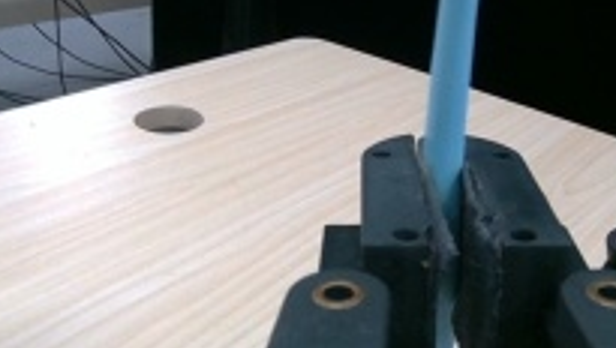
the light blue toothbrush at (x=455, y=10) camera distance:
9 cm
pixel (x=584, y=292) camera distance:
7 cm
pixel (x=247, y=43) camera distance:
149 cm
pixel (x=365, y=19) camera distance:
132 cm
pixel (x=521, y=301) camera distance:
8 cm
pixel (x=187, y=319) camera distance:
31 cm
